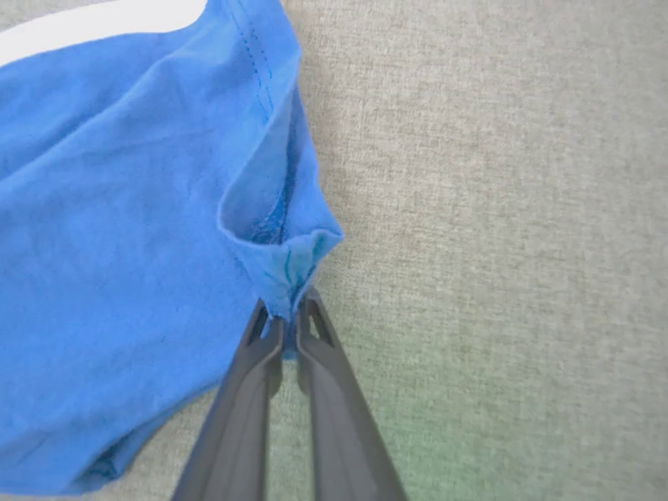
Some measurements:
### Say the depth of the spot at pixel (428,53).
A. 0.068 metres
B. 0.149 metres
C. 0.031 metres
B.

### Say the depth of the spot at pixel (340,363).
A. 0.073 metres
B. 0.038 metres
A.

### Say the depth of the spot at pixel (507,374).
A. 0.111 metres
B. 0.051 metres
A.

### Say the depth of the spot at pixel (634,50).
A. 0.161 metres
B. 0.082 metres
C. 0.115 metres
A.

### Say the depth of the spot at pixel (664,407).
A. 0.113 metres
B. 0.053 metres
A.

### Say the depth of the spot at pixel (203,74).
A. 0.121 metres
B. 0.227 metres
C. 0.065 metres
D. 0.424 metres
A.

